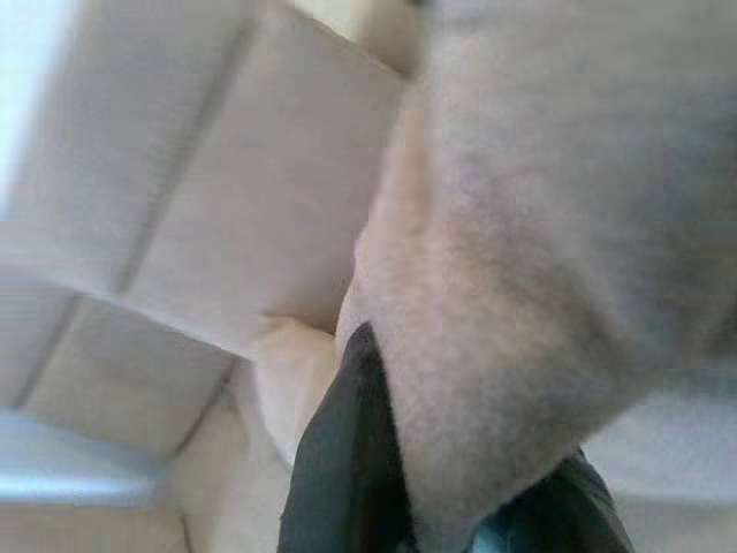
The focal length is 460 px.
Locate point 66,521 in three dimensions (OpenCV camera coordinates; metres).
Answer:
(-0.617, 0.486, 0.934)

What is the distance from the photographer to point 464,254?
2.44 inches

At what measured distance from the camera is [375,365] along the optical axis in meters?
0.065

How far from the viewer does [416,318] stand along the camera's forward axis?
0.063 meters

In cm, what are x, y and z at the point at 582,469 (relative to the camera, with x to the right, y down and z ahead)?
(2.9, 2.6, 6.3)

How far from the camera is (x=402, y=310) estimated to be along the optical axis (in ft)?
0.212

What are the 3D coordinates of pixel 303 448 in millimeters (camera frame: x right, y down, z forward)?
(-9, 22, 62)

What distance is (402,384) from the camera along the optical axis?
2.42 inches

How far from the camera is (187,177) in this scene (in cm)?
72.5

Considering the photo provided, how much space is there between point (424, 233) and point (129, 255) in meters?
0.787

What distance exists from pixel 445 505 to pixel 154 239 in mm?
785

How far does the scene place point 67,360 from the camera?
3.379ft

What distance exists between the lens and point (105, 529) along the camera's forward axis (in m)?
0.952

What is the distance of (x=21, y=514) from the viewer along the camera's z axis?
0.911 meters
